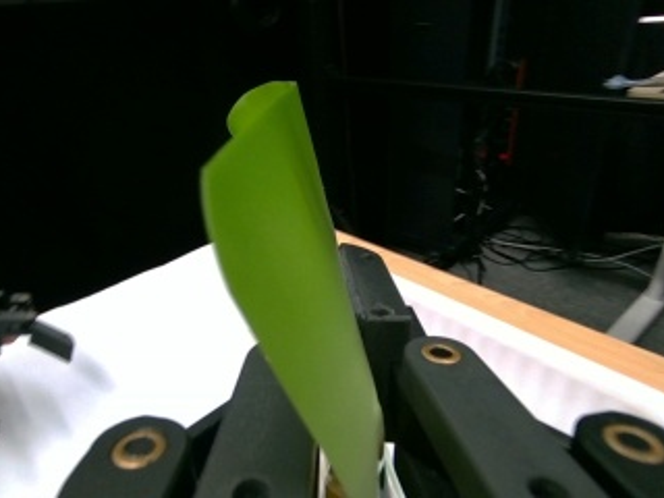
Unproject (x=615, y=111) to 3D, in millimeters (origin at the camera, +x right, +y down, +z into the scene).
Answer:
(560, -275, 938)

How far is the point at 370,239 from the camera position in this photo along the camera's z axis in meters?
1.826

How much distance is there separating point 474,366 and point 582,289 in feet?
6.003

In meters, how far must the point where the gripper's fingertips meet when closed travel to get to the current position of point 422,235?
1.725

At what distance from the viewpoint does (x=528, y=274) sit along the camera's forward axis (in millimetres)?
1769

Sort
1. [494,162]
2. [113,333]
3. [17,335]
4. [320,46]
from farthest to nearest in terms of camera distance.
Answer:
[494,162] > [320,46] > [113,333] > [17,335]

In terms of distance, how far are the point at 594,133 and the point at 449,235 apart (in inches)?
22.26

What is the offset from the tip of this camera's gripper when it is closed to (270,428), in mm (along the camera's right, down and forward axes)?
(-7, 16, -56)

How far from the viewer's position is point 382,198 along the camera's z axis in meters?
1.763

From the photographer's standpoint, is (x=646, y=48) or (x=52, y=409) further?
(x=646, y=48)

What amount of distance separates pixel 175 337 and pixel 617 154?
1.906m

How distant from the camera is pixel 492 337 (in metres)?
0.458

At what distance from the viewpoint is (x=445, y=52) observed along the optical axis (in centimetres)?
145.8

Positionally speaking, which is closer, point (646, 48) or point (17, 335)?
point (17, 335)

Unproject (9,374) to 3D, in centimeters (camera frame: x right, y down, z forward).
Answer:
(-31.7, 12.3, 41.6)

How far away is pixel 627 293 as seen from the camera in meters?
1.643

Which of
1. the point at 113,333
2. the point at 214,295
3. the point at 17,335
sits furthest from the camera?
the point at 214,295

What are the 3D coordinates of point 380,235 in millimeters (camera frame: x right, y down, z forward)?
(192, -55, 1845)

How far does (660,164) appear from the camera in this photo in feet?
5.844

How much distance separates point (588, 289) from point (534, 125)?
68.4cm

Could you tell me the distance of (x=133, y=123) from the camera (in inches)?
47.20

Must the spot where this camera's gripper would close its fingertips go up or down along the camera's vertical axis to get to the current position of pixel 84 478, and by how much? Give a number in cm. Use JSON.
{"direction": "down", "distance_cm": 2.0}

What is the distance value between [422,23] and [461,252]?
33.42 inches

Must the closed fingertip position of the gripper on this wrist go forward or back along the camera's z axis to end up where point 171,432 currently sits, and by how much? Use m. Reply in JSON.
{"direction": "back", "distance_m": 0.056}

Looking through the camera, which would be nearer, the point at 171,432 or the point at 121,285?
the point at 171,432

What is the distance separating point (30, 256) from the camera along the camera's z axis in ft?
3.695

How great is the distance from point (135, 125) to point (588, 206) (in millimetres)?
1490
